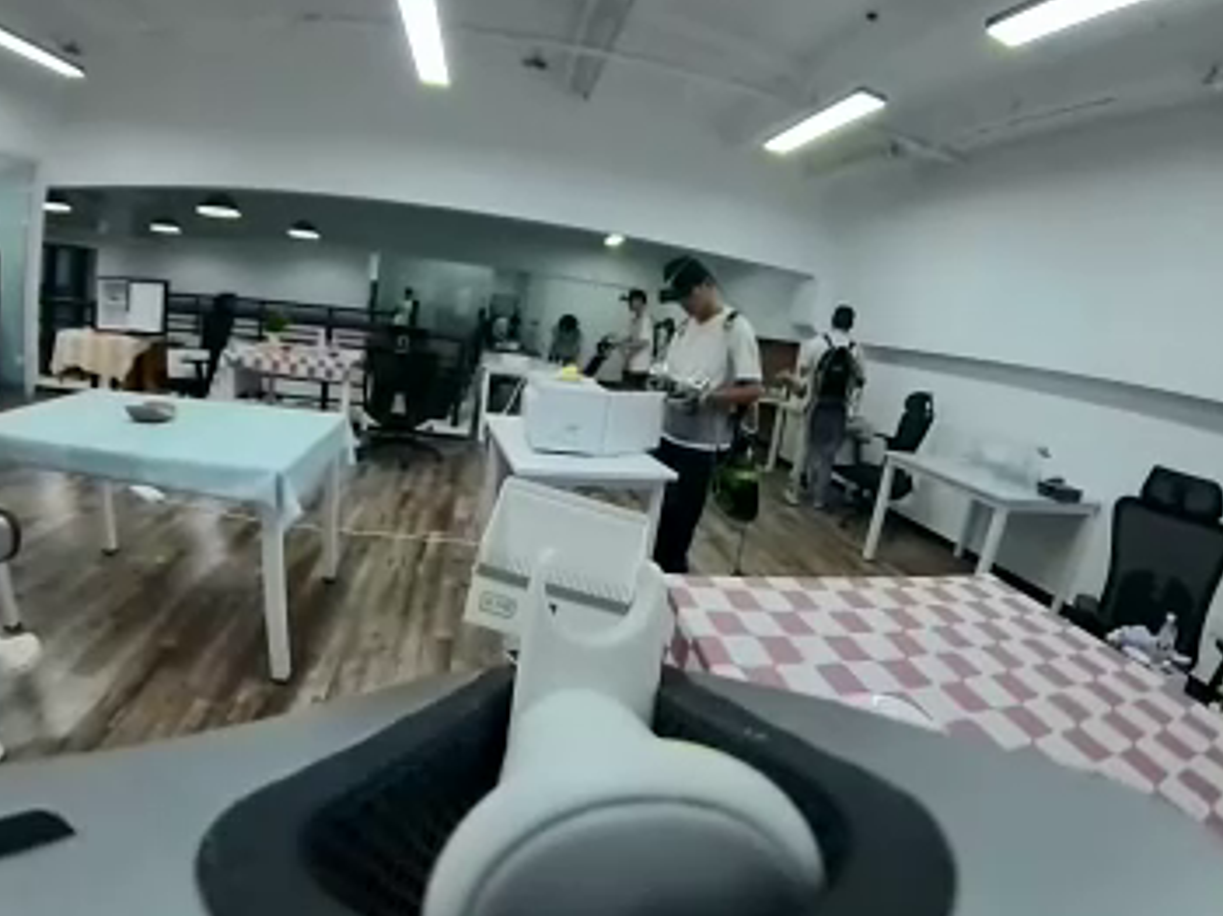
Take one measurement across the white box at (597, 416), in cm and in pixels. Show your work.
Actual size ~ 51.9 cm
Edges: (522, 416), (658, 416)
Size in the image = 658 - 522 = 136 px
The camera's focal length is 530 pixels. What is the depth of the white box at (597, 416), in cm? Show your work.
Distance from the camera = focal length * actual size / size in the image = 530 * 51.9 / 136 = 202.3 cm
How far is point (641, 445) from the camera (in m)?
2.028
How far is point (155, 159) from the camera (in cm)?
340.4
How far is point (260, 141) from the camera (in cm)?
359.9
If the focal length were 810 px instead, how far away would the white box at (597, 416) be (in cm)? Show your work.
Distance from the camera = focal length * actual size / size in the image = 810 * 51.9 / 136 = 309.1 cm
